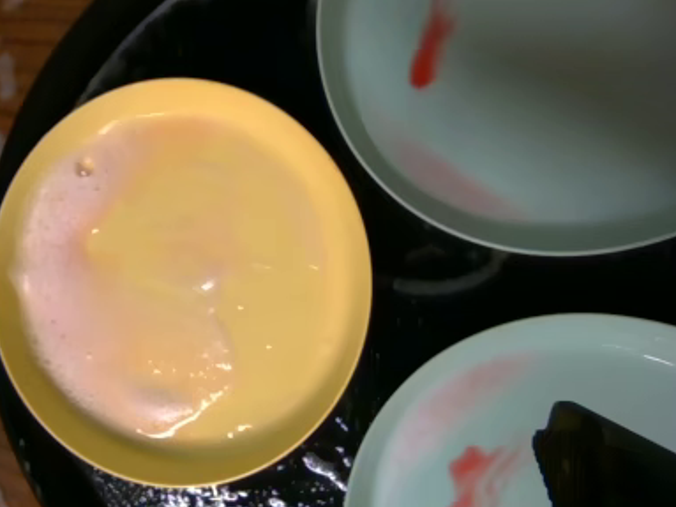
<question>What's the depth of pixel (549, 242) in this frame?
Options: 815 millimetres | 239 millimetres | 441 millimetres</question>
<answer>239 millimetres</answer>
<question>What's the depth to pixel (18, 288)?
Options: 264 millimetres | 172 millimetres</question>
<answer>264 millimetres</answer>
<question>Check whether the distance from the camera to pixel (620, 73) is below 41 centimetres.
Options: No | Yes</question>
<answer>Yes</answer>
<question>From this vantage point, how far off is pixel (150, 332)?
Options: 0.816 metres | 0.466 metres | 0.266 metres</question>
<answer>0.266 metres</answer>
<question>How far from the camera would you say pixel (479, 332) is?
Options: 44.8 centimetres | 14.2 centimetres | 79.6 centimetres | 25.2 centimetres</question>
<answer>25.2 centimetres</answer>
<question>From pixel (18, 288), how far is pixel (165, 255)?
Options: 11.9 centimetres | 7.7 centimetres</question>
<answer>7.7 centimetres</answer>
